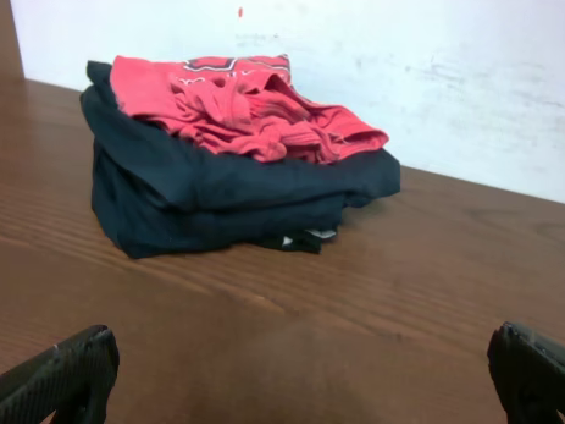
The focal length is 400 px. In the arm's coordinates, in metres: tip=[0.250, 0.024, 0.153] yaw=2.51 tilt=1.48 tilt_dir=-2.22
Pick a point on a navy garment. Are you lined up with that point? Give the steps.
Navy garment: at (184, 198)
Spot straight below the gripper: below the picture
Gap right in the picture ≈ -0.074 m
Gap up in the picture ≈ 0.192 m
Picture right, in the arm's axes = (cos(yaw), sin(yaw)) = (cos(2.51), sin(2.51)) = (-0.807, 0.590)
Picture up, in the arm's axes = (-sin(yaw), cos(yaw)) = (-0.590, -0.807)
Move = gap right × picture right + gap up × picture up = -0.074 × (-0.807, 0.590) + 0.192 × (-0.590, -0.807) = (-0.054, -0.199) m
New position = tip + move = (0.250, 0.024) + (-0.054, -0.199) = (0.196, -0.175) m
Length of the move = √((-0.054)² + (-0.199)²) = 0.206 m
Lined up (within 0.02 m)? 0.206 ≥ 0.02, so no
